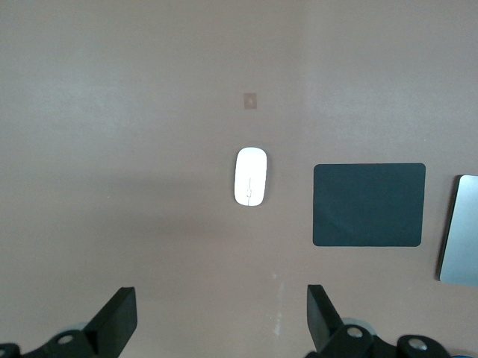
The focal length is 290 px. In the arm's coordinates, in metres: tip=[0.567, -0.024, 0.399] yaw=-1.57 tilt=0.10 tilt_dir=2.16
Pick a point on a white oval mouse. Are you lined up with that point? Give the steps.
White oval mouse: at (251, 163)
Going straight down, the gripper lands at: (254, 184)
Error right in the image ≈ -0.005 m
Error up in the image ≈ 0.040 m
Image right, in the arm's axes = (cos(yaw), sin(yaw)) = (cos(-1.57), sin(-1.57)) = (0.001, -1.000)
Image up, in the arm's axes = (-sin(yaw), cos(yaw)) = (1.000, 0.001)
Move = error right × image right + error up × image up = -0.005 × (0.001, -1.000) + 0.040 × (1.000, 0.001) = (0.040, 0.005) m
Target = tip + move = (0.567, -0.024) + (0.040, 0.005) = (0.607, -0.019) m
Distance to move = √(0.040² + 0.005²) = 0.040 m
Lined up (within 0.02 m)? 0.040 ≥ 0.02, so no
